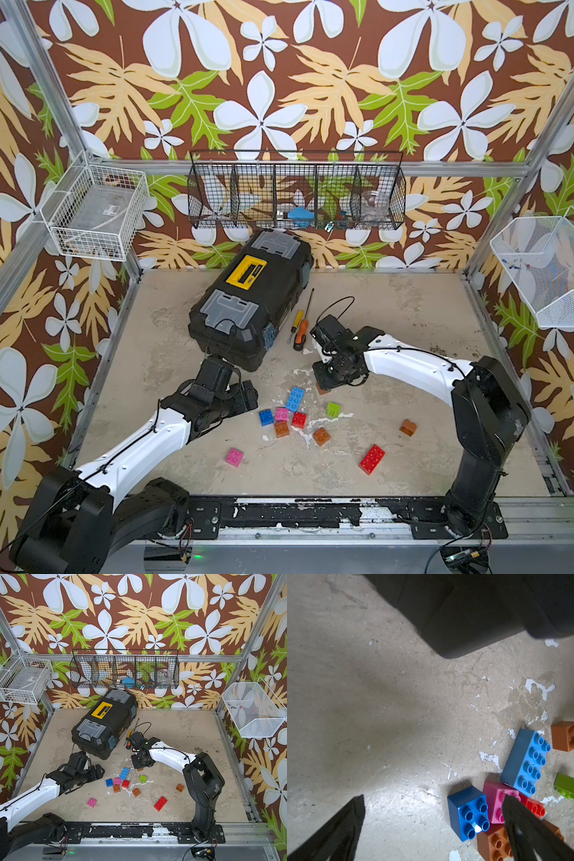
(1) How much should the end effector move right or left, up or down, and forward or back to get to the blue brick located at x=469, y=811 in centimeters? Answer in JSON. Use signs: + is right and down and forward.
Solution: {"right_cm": 3, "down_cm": 5, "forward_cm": 3}
